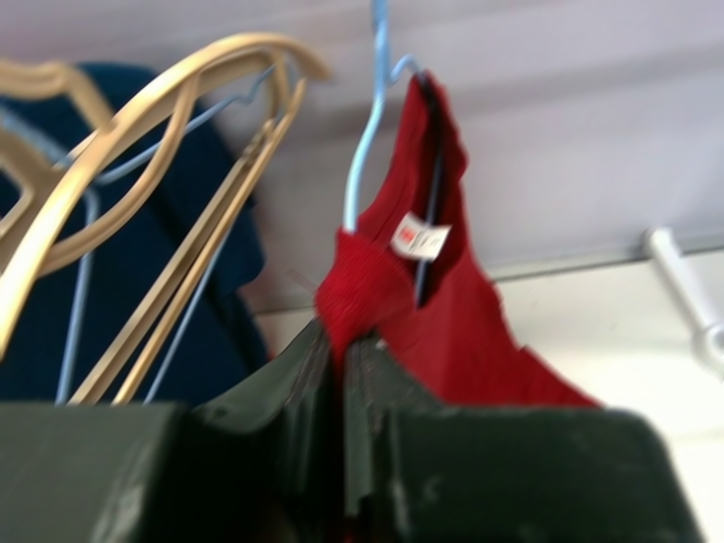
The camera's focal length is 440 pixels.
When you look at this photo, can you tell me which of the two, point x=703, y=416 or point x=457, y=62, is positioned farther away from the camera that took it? Point x=703, y=416
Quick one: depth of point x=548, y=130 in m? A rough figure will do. About 0.47 m
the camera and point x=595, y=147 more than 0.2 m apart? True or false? True
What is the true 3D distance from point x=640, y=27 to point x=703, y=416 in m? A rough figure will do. About 0.44 m
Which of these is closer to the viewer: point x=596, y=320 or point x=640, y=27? Point x=640, y=27
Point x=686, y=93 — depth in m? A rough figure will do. About 0.45 m
